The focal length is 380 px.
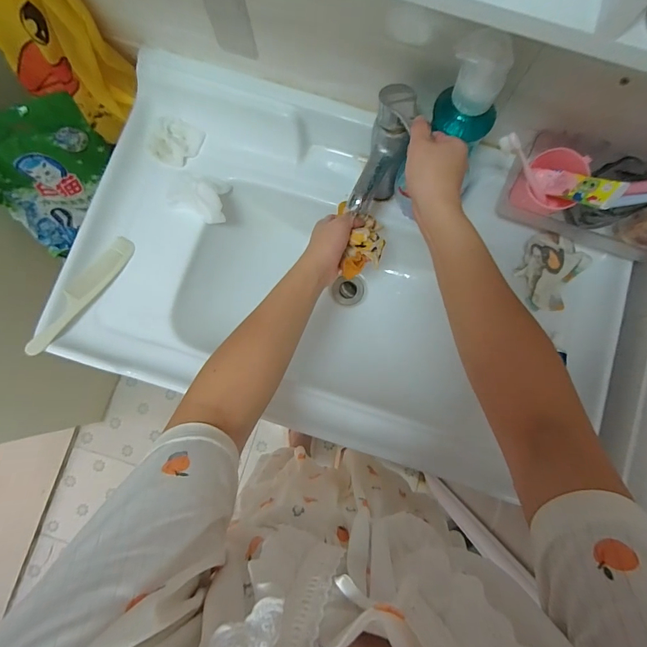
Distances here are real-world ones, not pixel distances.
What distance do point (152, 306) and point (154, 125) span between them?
0.951ft

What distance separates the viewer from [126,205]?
1.966 feet

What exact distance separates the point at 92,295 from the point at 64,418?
909mm

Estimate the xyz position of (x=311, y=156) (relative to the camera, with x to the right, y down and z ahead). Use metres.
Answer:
(-0.018, -0.278, 0.619)

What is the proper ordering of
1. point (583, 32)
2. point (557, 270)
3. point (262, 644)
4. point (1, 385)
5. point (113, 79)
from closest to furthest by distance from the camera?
1. point (262, 644)
2. point (583, 32)
3. point (557, 270)
4. point (113, 79)
5. point (1, 385)

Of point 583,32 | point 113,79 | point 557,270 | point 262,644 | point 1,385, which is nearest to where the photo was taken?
point 262,644

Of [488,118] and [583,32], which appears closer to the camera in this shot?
[583,32]

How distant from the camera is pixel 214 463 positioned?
0.307 metres

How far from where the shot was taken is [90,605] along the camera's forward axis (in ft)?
0.651

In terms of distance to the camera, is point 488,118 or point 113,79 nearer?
point 488,118

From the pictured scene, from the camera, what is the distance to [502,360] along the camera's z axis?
0.328 meters

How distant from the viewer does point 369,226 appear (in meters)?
0.548

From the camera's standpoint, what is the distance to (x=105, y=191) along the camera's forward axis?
58.6 cm

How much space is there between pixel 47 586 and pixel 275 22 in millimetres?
586

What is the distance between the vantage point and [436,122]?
411 millimetres

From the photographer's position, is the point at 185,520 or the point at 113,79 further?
the point at 113,79

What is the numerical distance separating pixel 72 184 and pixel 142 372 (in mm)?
439

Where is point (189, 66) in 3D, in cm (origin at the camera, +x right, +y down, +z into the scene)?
(-19.9, -38.7, 56.2)

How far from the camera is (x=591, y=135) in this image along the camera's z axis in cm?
45.7

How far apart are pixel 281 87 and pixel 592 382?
0.632 meters

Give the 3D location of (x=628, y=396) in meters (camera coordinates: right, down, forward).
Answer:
(0.431, 0.103, 0.517)

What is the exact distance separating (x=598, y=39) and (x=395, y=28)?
0.837 ft

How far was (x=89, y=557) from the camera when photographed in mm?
226
